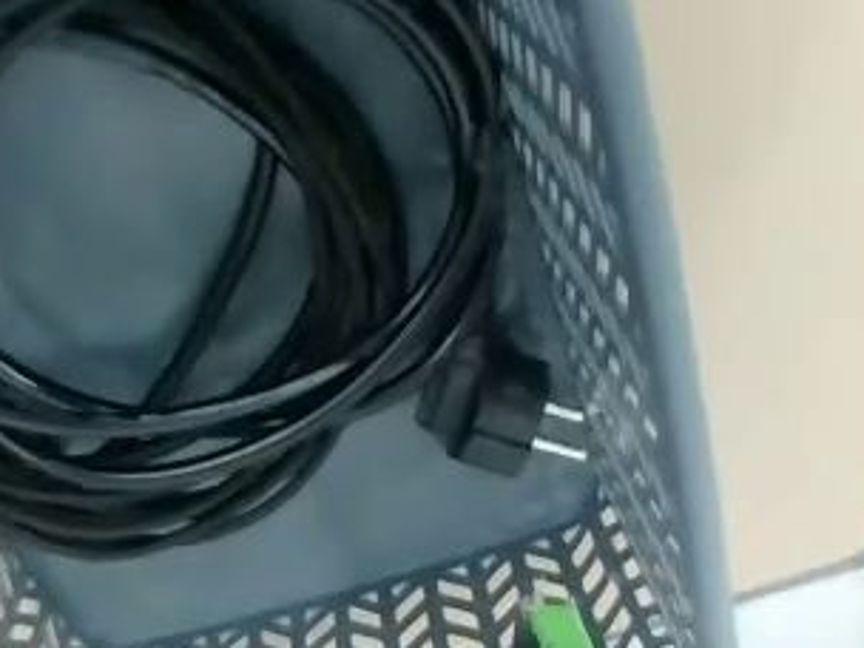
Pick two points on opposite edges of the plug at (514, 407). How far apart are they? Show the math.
Actual size ≈ 3.6 cm
Opposite edges: (462, 461), (550, 372)
Apparent size = √((550 − 462)² + (461 − 372)²) = 125 px
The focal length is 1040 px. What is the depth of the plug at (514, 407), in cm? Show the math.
Distance from the camera = focal length × actual size / apparent size = 1040 × 3.6 / 125 = 30.0 cm
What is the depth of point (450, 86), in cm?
24.6
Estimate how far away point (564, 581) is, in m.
0.340
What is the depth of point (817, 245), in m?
0.313
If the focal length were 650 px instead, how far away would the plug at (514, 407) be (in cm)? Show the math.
Distance from the camera = focal length × actual size / apparent size = 650 × 3.6 / 125 = 18.7 cm
